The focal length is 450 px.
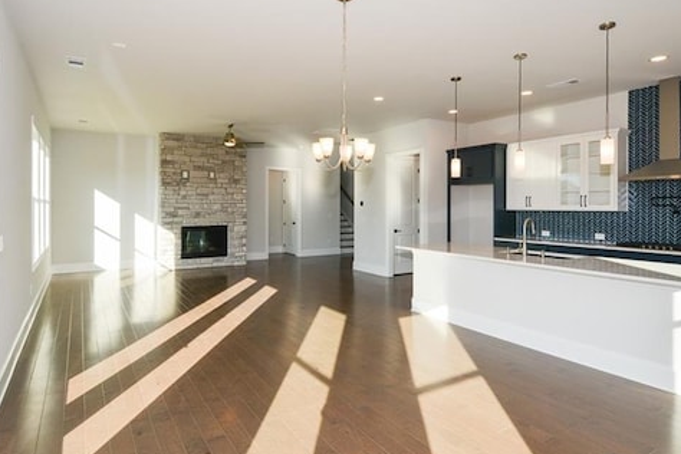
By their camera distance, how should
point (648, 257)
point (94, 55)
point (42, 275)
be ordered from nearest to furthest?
point (94, 55) → point (648, 257) → point (42, 275)

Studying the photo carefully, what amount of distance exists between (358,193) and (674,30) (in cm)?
601

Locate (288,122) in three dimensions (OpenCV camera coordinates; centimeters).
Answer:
(-96, -188, 807)

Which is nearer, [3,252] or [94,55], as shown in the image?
[3,252]

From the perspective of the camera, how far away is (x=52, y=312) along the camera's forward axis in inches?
226

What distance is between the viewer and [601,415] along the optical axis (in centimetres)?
307

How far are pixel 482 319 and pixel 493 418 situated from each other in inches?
81.5

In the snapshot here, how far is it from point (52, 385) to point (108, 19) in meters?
2.97

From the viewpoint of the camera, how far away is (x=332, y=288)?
7.55 metres

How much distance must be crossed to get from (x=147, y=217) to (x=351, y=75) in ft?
21.5

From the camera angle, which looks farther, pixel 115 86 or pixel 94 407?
pixel 115 86

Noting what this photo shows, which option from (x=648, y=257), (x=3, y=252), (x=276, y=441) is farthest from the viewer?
(x=648, y=257)

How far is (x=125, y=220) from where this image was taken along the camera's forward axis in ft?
31.4

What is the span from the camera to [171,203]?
31.4 ft

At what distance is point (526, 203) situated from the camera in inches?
275

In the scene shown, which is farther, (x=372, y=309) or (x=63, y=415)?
(x=372, y=309)

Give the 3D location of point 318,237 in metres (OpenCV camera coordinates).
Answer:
(-0.62, 0.28, 12.08)

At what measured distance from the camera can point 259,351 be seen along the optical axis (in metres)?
4.34

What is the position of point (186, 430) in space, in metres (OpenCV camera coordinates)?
(-0.97, 1.27, 2.82)

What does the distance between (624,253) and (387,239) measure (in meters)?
3.94

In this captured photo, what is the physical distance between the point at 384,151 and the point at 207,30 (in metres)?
5.24

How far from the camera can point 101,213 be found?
9.29 m

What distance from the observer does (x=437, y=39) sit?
4151 millimetres
